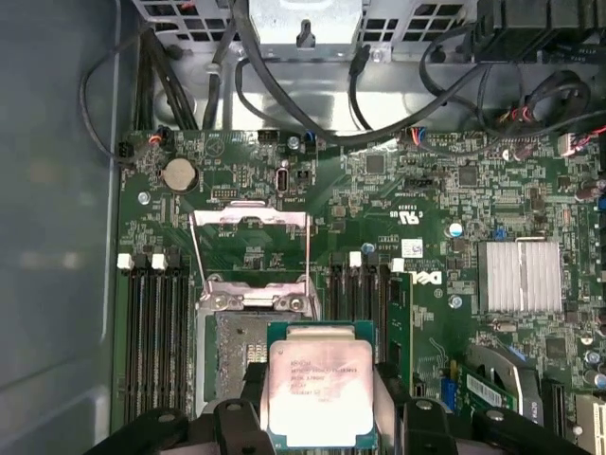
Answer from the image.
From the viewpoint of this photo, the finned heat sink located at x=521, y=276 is 0.22m away.
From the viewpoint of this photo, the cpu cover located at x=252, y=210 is 0.23m away.
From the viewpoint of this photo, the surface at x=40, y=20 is 0.17m away.
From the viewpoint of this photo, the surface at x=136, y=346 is 0.23m away.
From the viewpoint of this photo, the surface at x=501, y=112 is 0.25m away.
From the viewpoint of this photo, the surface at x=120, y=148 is 0.23m away.
